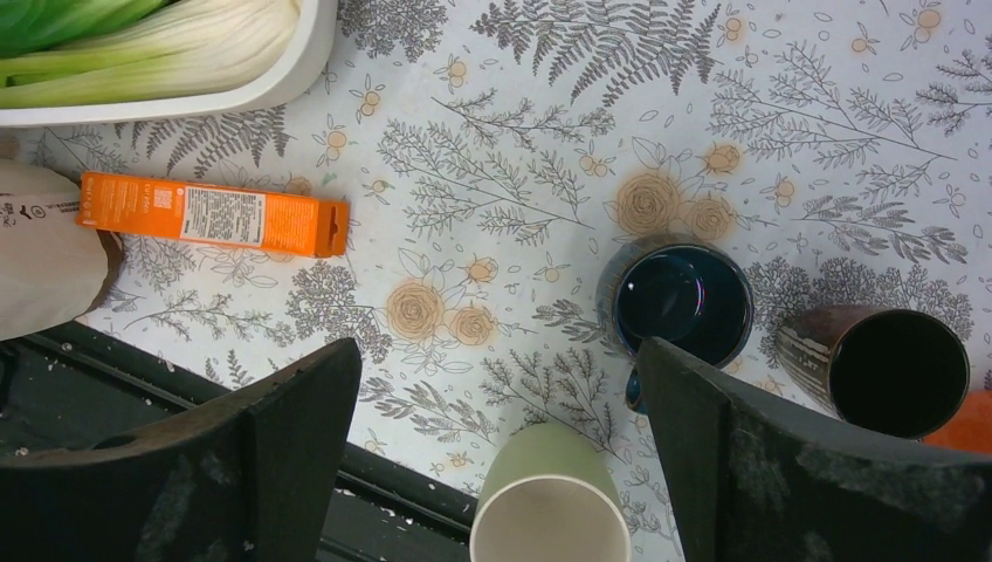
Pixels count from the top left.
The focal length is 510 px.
### To drag a cursor across this photo from the dark blue mug at <673, 289> to the brown mug at <876, 357>, which way would you move the mouse, left or right?
Options: left | right
right

### Should the gripper head left in the camera's view if it wants to get sideways closer to the dark blue mug at <673, 289>?
Options: no | yes
no

### Which way does the brown mug at <876, 357> slide in the picture if it's pulled away from the pale green mug at <549, 515>, left or right?
Options: left | right
right

### Trimming the image from the top edge downward, which of the brown mug at <876, 357> or the pale green mug at <549, 515> stays visible longer?
Options: the brown mug | the pale green mug
the pale green mug

